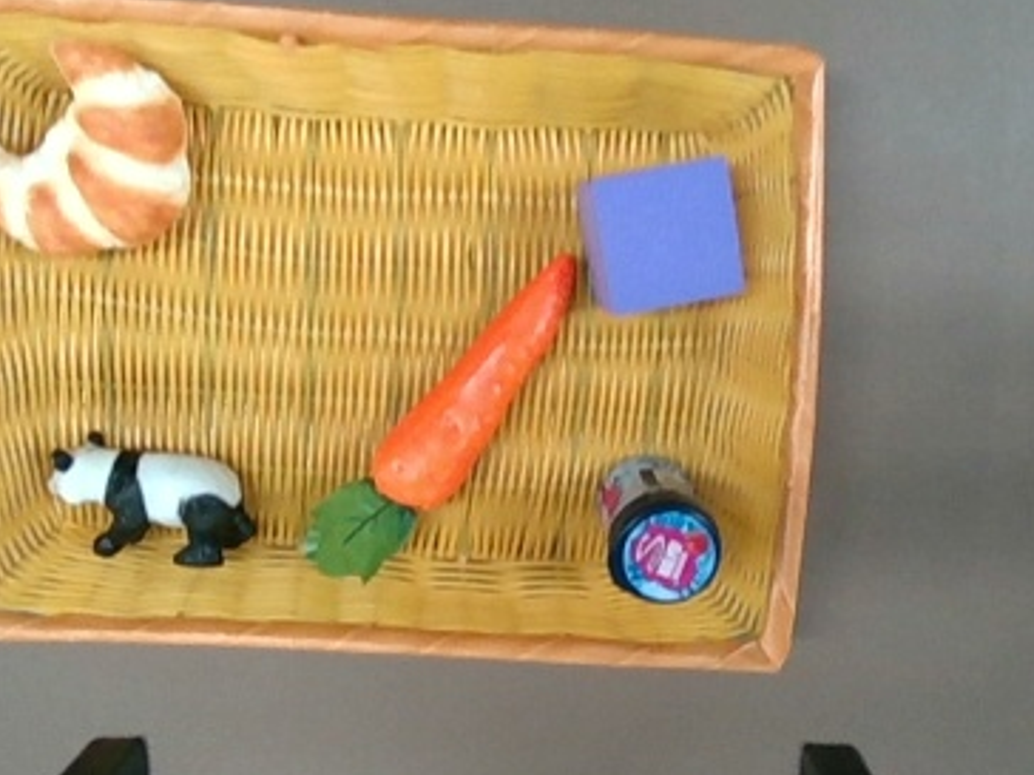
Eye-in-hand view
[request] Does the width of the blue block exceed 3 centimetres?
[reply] Yep
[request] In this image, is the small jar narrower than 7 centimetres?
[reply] Yep
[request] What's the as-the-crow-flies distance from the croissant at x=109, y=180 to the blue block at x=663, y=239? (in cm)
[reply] 24.1 centimetres
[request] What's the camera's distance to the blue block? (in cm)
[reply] 47.7 centimetres
